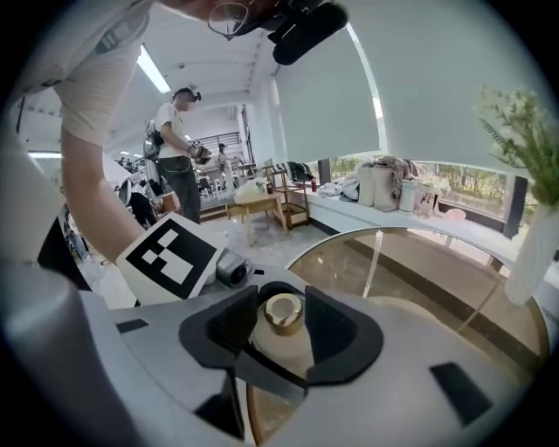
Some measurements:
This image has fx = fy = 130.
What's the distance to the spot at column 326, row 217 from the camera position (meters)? 1.37 metres
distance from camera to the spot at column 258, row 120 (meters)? 2.73 metres
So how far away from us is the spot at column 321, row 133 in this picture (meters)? 1.31 metres
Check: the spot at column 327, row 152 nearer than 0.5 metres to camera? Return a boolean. false
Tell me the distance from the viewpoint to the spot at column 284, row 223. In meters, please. 1.68 metres
